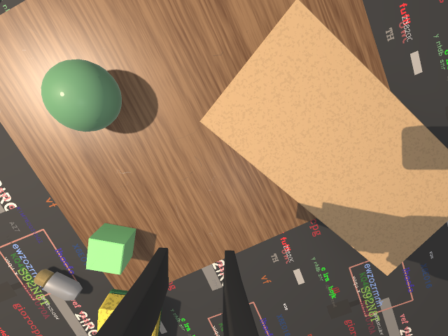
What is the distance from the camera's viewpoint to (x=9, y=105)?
0.225 metres

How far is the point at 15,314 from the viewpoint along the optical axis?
0.278 m

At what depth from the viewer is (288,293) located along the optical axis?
0.277 metres

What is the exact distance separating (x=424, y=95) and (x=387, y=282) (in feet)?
0.682

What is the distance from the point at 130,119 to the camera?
0.230 meters

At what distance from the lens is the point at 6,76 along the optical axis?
8.65 inches

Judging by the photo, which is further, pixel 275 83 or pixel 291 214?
pixel 291 214

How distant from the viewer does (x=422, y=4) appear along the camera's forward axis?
212mm

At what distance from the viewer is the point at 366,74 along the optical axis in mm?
202

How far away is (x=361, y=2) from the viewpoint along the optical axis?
0.690ft

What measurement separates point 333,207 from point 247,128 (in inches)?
4.38

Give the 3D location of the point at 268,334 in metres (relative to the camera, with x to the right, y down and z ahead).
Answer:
(0.054, 0.201, 0.289)

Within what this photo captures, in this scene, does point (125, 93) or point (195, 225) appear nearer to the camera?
point (125, 93)

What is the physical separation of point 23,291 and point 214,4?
362 mm

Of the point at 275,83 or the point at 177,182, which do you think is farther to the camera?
the point at 177,182

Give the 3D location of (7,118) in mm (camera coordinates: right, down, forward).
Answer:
(-206, -47, 228)

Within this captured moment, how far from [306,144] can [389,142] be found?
0.075 m
